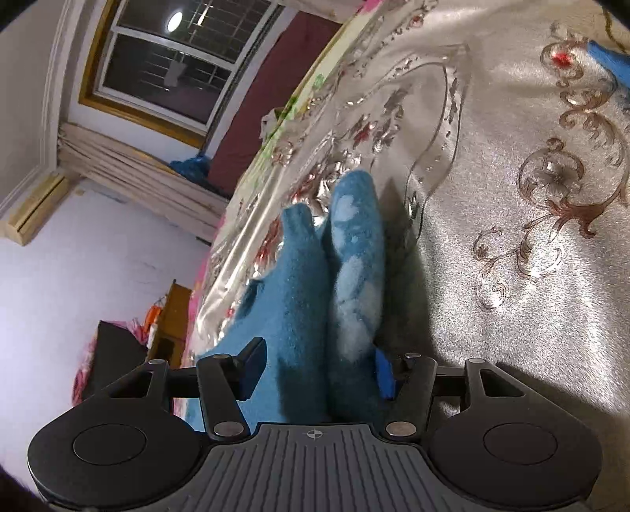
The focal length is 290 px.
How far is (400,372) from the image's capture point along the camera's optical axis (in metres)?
0.088

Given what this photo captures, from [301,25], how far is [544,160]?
1.963m

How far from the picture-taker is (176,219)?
235.7 centimetres

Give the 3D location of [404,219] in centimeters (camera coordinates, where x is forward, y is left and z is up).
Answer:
(18.7, -5.8, 3.5)

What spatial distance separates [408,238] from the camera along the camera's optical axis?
0.578 feet

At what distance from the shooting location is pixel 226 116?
6.489 feet

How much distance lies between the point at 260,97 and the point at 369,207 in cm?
201.2

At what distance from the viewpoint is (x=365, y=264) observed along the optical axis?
13.8cm

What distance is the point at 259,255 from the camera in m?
0.510

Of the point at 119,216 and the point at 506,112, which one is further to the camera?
the point at 119,216

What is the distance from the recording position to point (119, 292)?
74.99 inches

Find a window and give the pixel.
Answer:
[173, 59]

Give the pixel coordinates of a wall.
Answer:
[98,244]

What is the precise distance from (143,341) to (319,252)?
1.890 metres

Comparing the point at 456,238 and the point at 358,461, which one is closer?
the point at 358,461

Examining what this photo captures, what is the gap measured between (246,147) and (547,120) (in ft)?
7.200

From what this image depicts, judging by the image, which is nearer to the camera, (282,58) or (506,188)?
(506,188)

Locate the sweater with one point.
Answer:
[315,284]

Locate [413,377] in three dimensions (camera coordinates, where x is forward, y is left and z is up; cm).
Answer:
(7.9, -2.8, -3.1)

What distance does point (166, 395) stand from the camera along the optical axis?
2.68 inches
